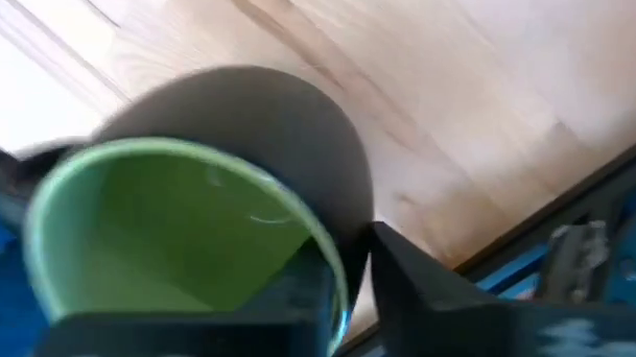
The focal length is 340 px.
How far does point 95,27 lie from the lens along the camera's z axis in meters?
0.170

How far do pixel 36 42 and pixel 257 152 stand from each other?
0.583 ft

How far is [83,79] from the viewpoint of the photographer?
0.181 meters

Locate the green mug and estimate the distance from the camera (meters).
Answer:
(193, 234), 0.142 meters

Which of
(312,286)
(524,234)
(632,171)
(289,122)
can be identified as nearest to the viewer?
(312,286)

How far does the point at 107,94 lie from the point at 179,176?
0.085 metres

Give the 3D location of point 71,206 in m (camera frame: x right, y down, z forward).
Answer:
(-0.074, 0.008, 0.101)

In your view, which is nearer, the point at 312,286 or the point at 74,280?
the point at 312,286

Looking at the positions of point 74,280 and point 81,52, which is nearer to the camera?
point 74,280

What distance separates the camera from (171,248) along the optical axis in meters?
0.135

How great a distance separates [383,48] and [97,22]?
14.3 centimetres

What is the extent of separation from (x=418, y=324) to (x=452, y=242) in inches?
5.17

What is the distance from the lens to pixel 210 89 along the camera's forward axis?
3.91 inches

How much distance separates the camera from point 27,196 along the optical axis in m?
0.214

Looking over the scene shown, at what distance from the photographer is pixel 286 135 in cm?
9.2

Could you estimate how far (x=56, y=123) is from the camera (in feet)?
0.635

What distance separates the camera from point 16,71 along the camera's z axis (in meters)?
0.185

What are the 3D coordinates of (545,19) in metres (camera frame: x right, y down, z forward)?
(0.095, -0.067, 0.142)
